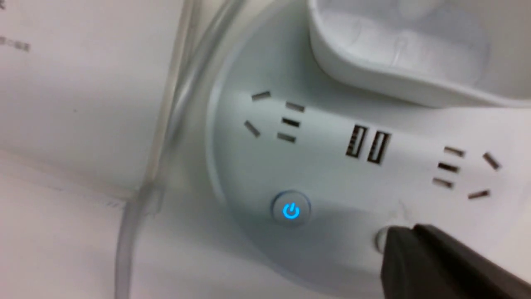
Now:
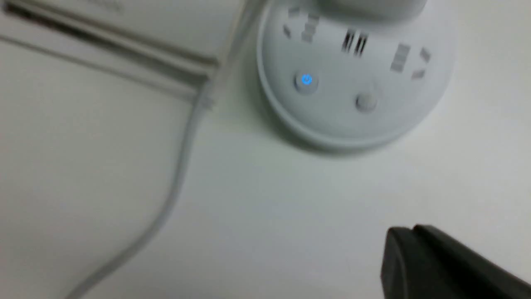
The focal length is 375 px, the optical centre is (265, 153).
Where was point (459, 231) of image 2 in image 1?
out of view
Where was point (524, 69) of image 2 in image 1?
out of view
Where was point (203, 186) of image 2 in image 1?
out of view
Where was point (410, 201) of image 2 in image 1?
out of view
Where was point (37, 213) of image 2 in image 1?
out of view
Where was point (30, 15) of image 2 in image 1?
out of view
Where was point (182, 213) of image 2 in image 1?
out of view
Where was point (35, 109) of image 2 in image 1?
out of view
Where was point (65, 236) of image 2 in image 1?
out of view
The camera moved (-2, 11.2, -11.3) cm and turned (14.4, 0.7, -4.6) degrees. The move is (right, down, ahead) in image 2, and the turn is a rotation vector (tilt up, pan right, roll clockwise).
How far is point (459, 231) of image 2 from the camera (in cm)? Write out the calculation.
Same point in image 1: out of view, so can't triangulate
Depth by eye ≈ 27.2 cm
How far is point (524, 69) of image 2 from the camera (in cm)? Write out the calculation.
Same point in image 1: out of view, so can't triangulate
Depth by eye ≈ 27.8 cm
